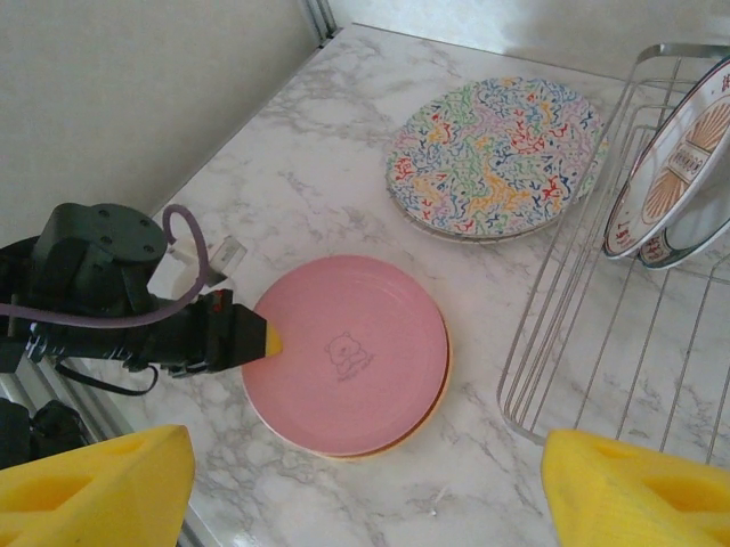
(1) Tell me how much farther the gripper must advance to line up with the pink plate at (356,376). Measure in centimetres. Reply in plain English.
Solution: The forward distance from the fingertips along the approach axis to the pink plate at (356,376) is 29.0 cm.
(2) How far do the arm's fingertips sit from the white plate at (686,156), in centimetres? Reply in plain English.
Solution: The straight-line distance between the gripper tips and the white plate at (686,156) is 41.2 cm.
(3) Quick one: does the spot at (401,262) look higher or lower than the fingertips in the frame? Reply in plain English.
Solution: In the frame, the spot at (401,262) appears higher than the fingertips.
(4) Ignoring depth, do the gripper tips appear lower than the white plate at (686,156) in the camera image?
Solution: Yes.
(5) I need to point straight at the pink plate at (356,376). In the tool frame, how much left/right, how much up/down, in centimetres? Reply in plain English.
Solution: Aligning the claw with the pink plate at (356,376) in the end effector's frame takes 1.2 cm left and 20.0 cm down.
